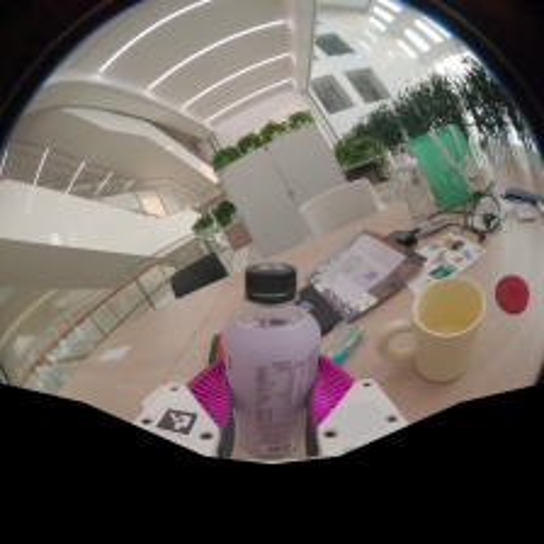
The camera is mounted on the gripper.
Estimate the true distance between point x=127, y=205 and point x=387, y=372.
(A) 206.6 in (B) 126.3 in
A
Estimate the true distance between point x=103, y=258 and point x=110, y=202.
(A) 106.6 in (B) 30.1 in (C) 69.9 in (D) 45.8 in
C
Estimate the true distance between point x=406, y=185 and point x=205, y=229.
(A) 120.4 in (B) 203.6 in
A
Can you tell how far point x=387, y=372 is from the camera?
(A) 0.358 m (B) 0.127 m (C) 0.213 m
C
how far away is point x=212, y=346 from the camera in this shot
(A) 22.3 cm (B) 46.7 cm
B
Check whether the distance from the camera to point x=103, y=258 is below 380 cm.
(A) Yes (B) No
A
